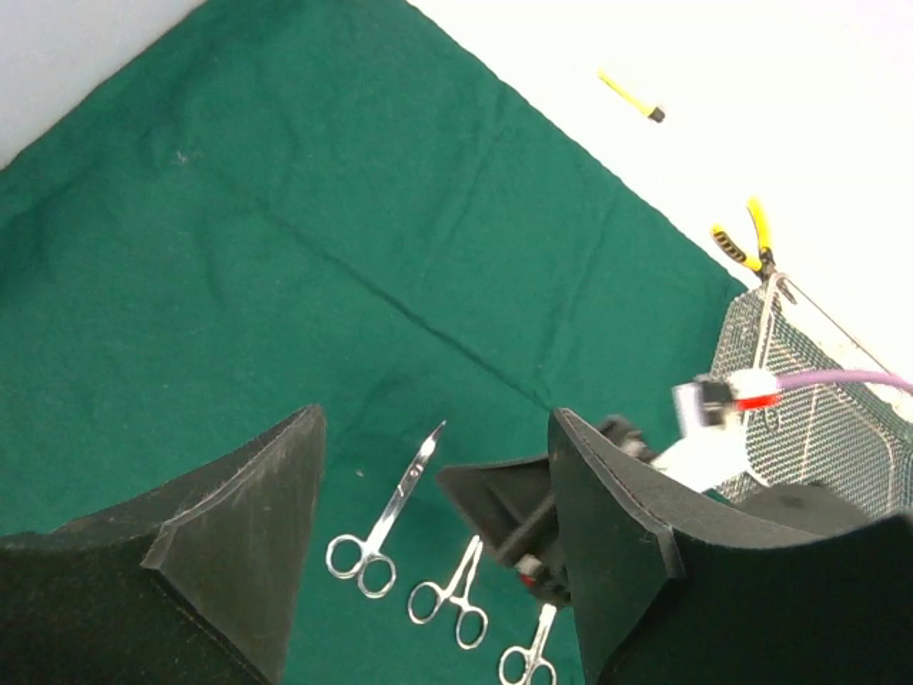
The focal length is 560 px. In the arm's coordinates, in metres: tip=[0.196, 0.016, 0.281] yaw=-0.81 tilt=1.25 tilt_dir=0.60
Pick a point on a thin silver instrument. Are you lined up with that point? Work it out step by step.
Thin silver instrument: at (368, 548)
Where the gripper would land if lowered straight down: (277, 495)
Offset right in the picture ≈ 0.067 m
Offset up in the picture ≈ -0.034 m
Picture right, in the arm's axes = (cos(yaw), sin(yaw)) = (cos(-0.81), sin(-0.81)) = (0.689, -0.724)
Picture up, in the arm's axes = (-sin(yaw), cos(yaw)) = (0.724, 0.689)
Move = offset right × picture right + offset up × picture up = 0.067 × (0.689, -0.724) + (-0.034) × (0.724, 0.689) = (0.022, -0.072) m
Goal = tip + move = (0.196, 0.016) + (0.022, -0.072) = (0.218, -0.056) m
Length of the move = √(0.022² + (-0.072)²) = 0.075 m
Lined up (within 0.02 m)? 0.075 ≥ 0.02, so no
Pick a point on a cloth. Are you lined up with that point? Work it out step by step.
Cloth: at (305, 207)
Where the gripper would land if lowered straight down: (277, 495)
Offset right in the picture ≈ -0.002 m
Offset up in the picture ≈ 0.224 m
Picture right, in the arm's axes = (cos(yaw), sin(yaw)) = (cos(-0.81), sin(-0.81)) = (0.689, -0.724)
Picture up, in the arm's axes = (-sin(yaw), cos(yaw)) = (0.724, 0.689)
Move = offset right × picture right + offset up × picture up = -0.002 × (0.689, -0.724) + 0.224 × (0.724, 0.689) = (0.161, 0.156) m
Goal = tip + move = (0.196, 0.016) + (0.161, 0.156) = (0.357, 0.172) m
Length of the move = √(0.161² + 0.156²) = 0.224 m
Lined up (within 0.02 m)? 0.224 ≥ 0.02, so no
